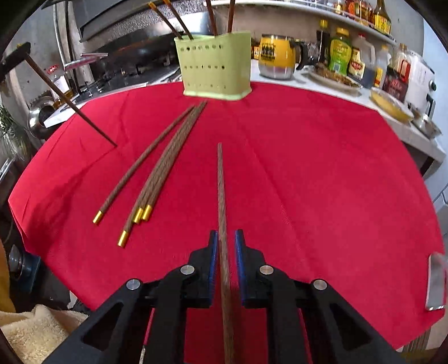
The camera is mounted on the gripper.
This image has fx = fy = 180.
**Question:** Ranking the red tablecloth at (323, 174) and the green holder at (216, 66) by distance from the camera, which comes out farther?
**Answer:** The green holder is the more distant one.

**Question:** The point at (353, 195) — depth?
**Answer:** Its depth is about 15.7 cm.

**Question:** From the camera, how far is the point at (284, 289)?
**Answer:** 5.8 cm from the camera.

